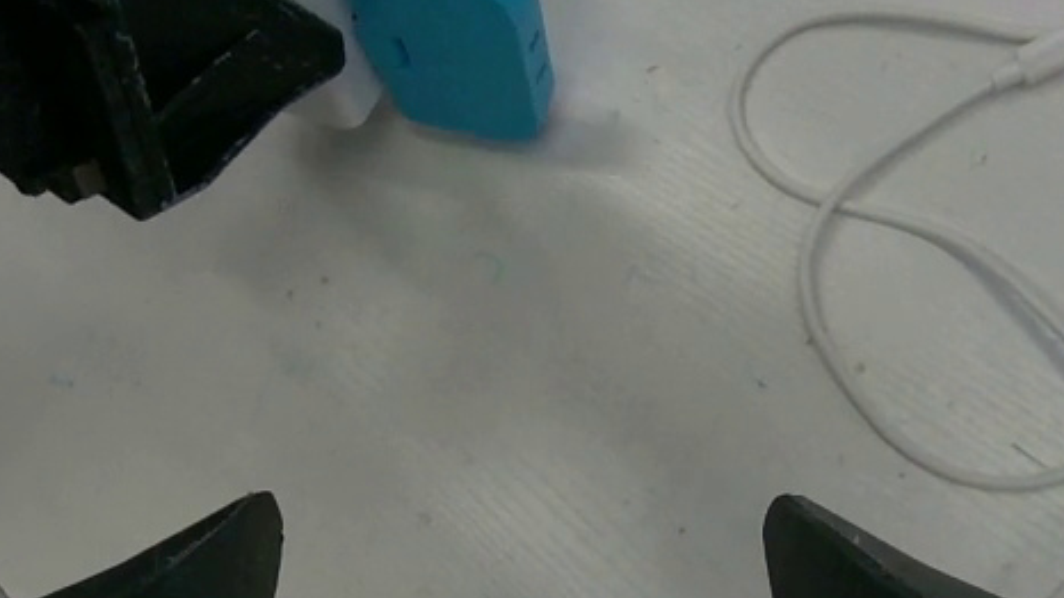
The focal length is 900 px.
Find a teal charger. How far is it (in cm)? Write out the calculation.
Position in the image: (448, 7)
Edge pixels: (355, 20), (547, 48)
Apparent size = sqrt((547 - 355)**2 + (48 - 20)**2) = 194 px
Physical size ~ 5.8 cm
Depth = focal length * physical size / apparent size = 900 * 5.8 / 194 = 26.9 cm
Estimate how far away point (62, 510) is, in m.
0.358
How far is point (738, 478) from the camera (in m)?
0.259
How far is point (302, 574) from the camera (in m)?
0.312
